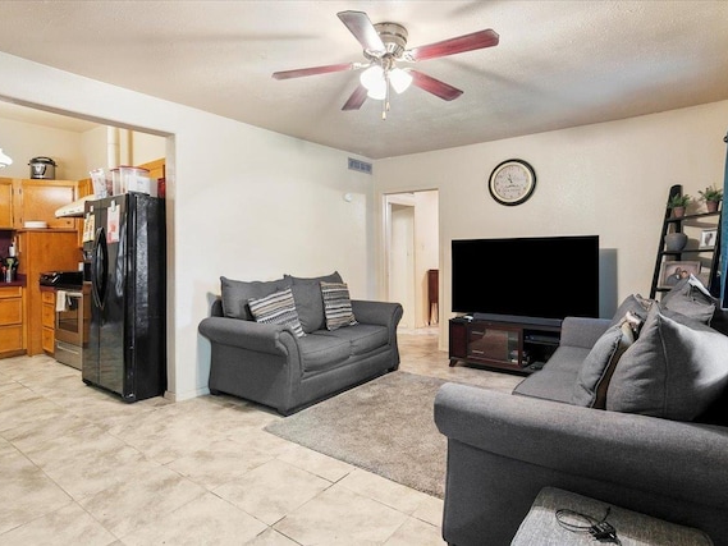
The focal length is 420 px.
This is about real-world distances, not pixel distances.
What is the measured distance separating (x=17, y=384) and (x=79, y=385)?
0.62 m

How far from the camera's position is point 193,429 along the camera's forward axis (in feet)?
9.53

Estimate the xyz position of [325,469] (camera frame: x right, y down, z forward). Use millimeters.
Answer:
(-220, 1115, 2365)

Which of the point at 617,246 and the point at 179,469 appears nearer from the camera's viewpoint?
the point at 179,469

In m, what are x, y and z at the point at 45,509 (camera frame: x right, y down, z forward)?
(-1.53, 1.14, 1.96)

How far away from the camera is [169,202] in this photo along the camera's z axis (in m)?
3.52

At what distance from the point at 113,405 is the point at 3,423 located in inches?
27.5

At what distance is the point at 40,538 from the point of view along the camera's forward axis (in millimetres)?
1754

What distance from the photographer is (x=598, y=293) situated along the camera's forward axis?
3998 mm

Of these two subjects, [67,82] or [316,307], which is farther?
[316,307]

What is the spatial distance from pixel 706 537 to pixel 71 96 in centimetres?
392

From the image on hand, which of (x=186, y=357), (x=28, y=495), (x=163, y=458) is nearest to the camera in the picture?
(x=28, y=495)

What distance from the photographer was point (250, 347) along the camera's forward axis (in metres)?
3.22

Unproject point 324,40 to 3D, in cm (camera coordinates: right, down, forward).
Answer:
(-24, -137, 246)

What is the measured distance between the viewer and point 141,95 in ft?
10.6

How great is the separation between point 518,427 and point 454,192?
4006 millimetres

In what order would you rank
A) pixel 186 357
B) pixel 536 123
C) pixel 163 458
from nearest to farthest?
pixel 163 458 < pixel 186 357 < pixel 536 123

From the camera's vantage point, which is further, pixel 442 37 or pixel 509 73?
pixel 509 73

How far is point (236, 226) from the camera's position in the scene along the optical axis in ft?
13.0

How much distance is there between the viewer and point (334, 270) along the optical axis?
17.0ft

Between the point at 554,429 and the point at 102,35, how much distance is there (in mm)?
2985

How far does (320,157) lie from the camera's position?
4.94 metres

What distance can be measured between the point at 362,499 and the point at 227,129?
10.8 ft
